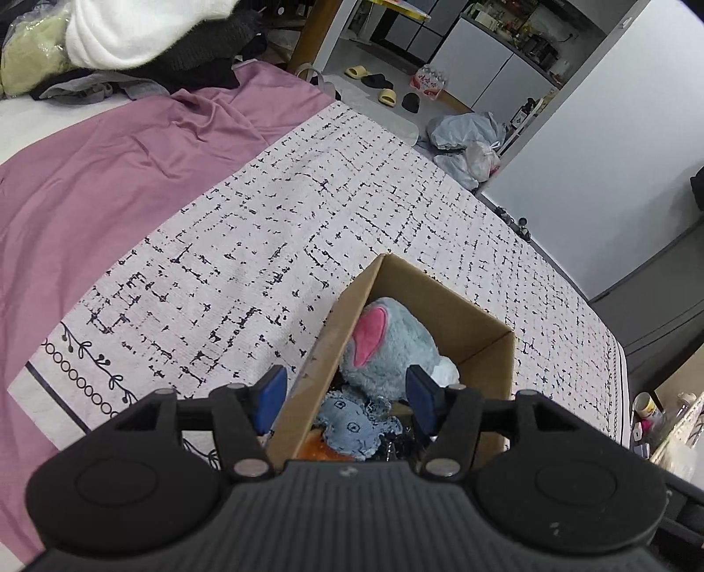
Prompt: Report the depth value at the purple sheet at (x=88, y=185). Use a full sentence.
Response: Seen from the camera, the purple sheet at (x=88, y=185) lies at a depth of 0.287m.

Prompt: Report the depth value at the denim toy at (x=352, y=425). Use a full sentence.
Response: Seen from the camera, the denim toy at (x=352, y=425) lies at a depth of 0.233m.

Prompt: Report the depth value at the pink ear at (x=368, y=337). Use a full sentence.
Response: Seen from the camera, the pink ear at (x=368, y=337) lies at a depth of 0.263m.

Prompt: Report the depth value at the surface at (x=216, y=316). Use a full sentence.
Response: Seen from the camera, the surface at (x=216, y=316) lies at a depth of 0.284m.

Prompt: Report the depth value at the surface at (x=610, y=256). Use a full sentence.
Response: Seen from the camera, the surface at (x=610, y=256) lies at a depth of 1.297m.

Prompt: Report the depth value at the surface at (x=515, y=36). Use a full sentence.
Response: Seen from the camera, the surface at (x=515, y=36) lies at a depth of 1.762m.

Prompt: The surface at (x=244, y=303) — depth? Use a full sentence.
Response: The distance from the camera to the surface at (x=244, y=303) is 0.292m.

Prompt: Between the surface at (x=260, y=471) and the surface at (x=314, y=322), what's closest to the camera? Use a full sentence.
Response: Of the surface at (x=314, y=322) and the surface at (x=260, y=471), the one nearer the lens is the surface at (x=260, y=471).

